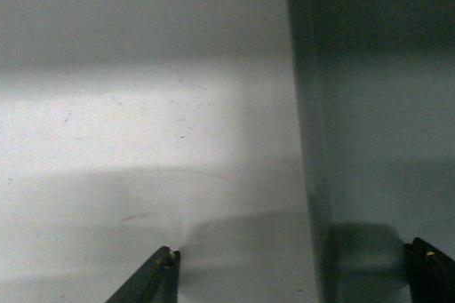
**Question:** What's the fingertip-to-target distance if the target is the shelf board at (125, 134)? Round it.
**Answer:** 0.06 meters.

